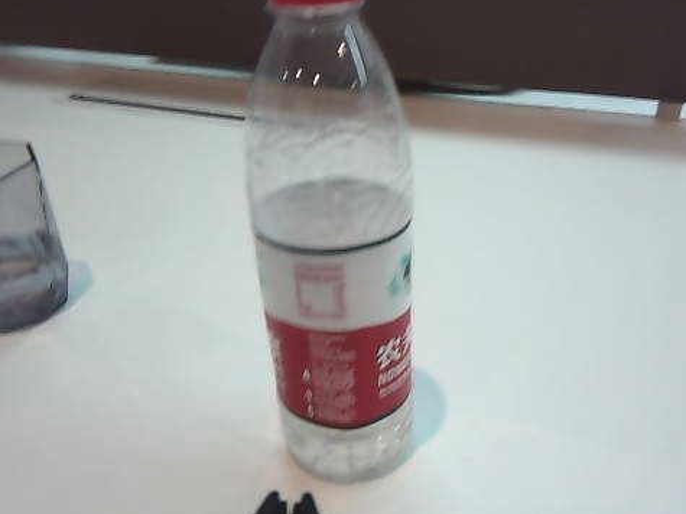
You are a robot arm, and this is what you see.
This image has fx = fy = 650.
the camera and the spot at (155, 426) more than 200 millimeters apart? yes
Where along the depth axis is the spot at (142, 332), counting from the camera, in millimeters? 413 millimeters
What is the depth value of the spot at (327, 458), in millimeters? 296 millimeters
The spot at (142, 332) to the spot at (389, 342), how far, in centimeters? 20.7 centimeters
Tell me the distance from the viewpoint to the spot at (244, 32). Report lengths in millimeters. 831 millimeters
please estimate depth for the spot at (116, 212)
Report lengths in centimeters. 55.7 centimeters
